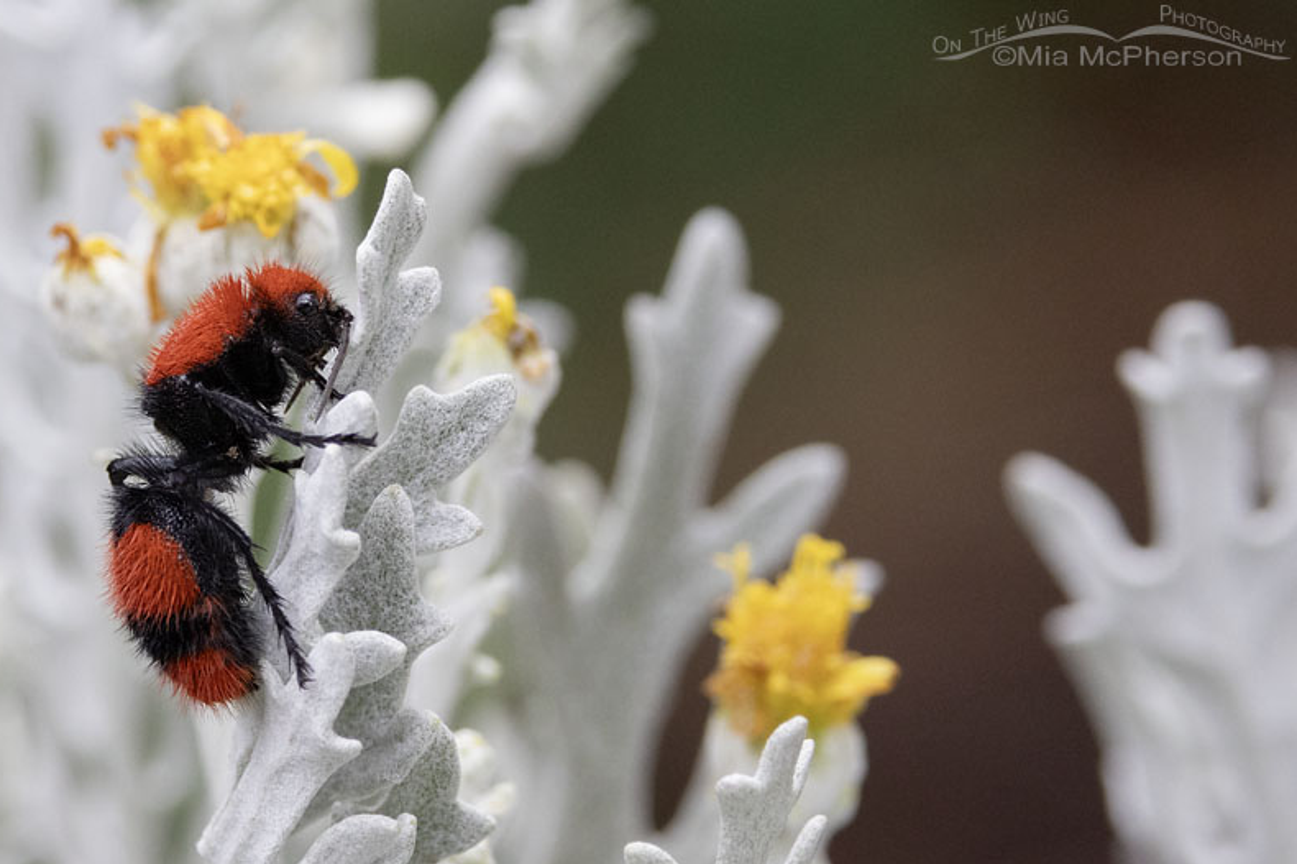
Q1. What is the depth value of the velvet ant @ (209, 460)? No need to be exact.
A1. 10 centimetres

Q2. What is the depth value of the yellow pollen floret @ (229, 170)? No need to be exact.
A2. 10 centimetres

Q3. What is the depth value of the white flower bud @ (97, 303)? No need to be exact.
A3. 11 centimetres

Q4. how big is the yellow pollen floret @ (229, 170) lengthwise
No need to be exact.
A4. 1 centimetre

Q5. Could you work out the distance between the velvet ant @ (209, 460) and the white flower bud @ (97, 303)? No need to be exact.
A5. 1 centimetre

